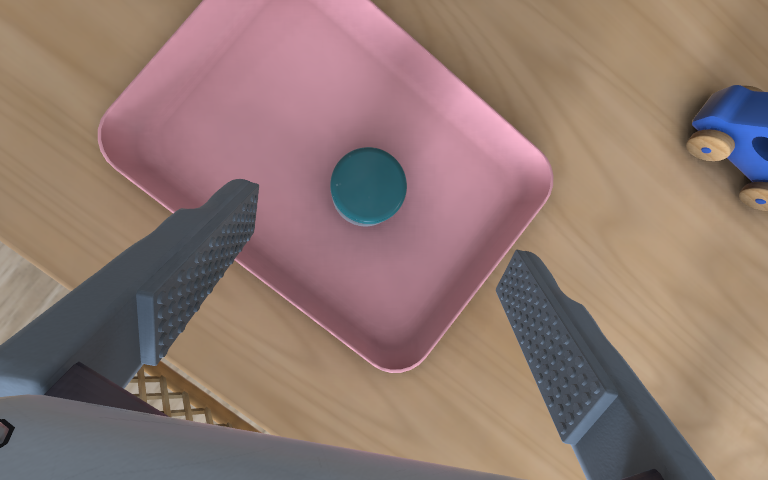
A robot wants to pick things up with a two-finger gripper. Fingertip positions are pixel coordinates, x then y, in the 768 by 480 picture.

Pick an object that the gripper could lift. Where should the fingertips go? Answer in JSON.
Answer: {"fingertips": [[322, 168], [409, 212]]}

